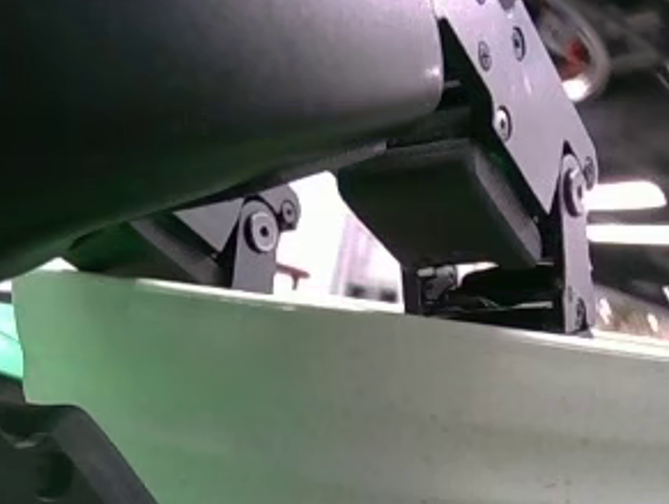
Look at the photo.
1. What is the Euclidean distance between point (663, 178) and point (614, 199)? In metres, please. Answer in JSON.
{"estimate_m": 0.32}
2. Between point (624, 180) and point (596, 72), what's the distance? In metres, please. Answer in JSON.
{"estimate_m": 1.11}
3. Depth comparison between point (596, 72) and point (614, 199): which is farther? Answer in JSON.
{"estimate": "point (614, 199)"}
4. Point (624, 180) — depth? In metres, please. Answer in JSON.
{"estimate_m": 5.60}
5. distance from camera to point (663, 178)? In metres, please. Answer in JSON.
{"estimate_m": 5.41}
